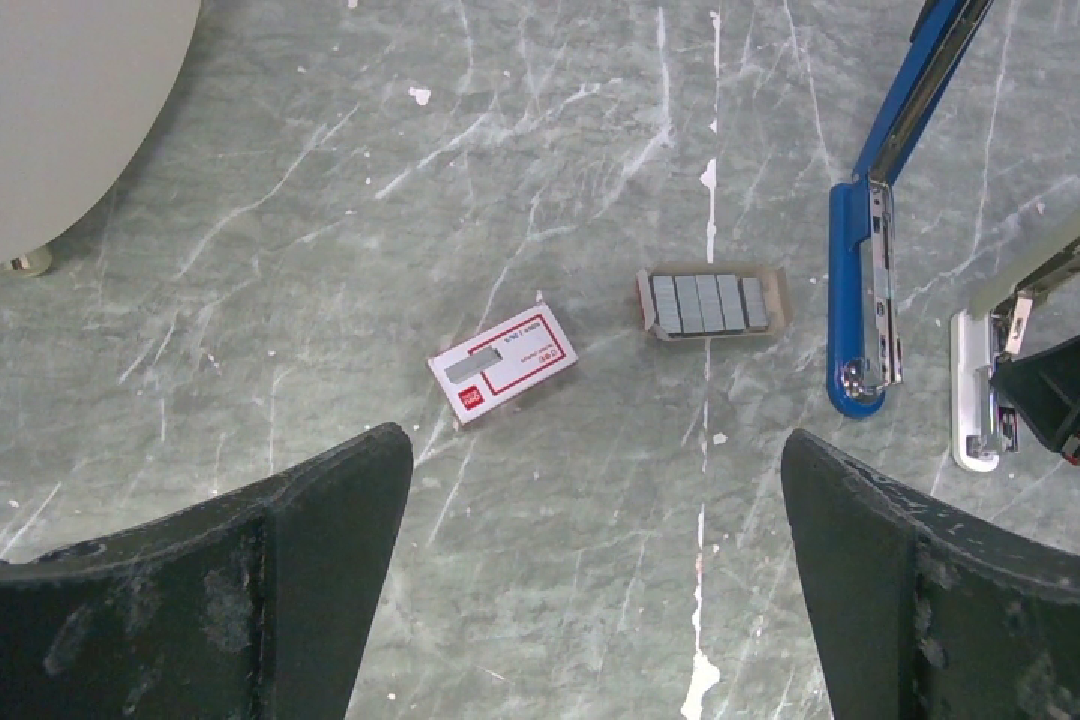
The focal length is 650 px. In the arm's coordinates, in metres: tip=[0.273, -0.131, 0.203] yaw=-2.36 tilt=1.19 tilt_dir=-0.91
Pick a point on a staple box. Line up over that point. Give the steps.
Staple box: pixel (503, 365)
Where the gripper would land: (503, 500)
Gap right in the image ≈ -0.005 m
Gap up in the image ≈ 0.066 m
Image right, in the arm's axes = (cos(yaw), sin(yaw)) = (cos(-2.36), sin(-2.36)) = (-0.710, -0.704)
Image up, in the arm's axes = (-sin(yaw), cos(yaw)) = (0.704, -0.710)
Move = gap right · image right + gap up · image up = -0.005 · (-0.710, -0.704) + 0.066 · (0.704, -0.710) = (0.050, -0.043) m
Goal = tip + move = (0.273, -0.131) + (0.050, -0.043) = (0.323, -0.174) m
Length of the move = √(0.050² + (-0.043)²) = 0.066 m
Lined up already (within 0.02 m)? 0.066 ≥ 0.02, so no
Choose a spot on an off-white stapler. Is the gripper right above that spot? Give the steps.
Off-white stapler: pixel (983, 375)
Where the gripper would land: (503, 500)
Gap right in the image ≈ 0.297 m
Gap up in the image ≈ 0.084 m
Image right, in the arm's axes = (cos(yaw), sin(yaw)) = (cos(-2.36), sin(-2.36)) = (-0.710, -0.704)
Image up, in the arm's axes = (-sin(yaw), cos(yaw)) = (0.704, -0.710)
Move = gap right · image right + gap up · image up = 0.297 · (-0.710, -0.704) + 0.084 · (0.704, -0.710) = (-0.152, -0.269) m
Goal = tip + move = (0.273, -0.131) + (-0.152, -0.269) = (0.121, -0.400) m
Length of the move = √((-0.152)² + (-0.269)²) = 0.309 m
Lined up (within 0.02 m)? 0.309 ≥ 0.02, so no
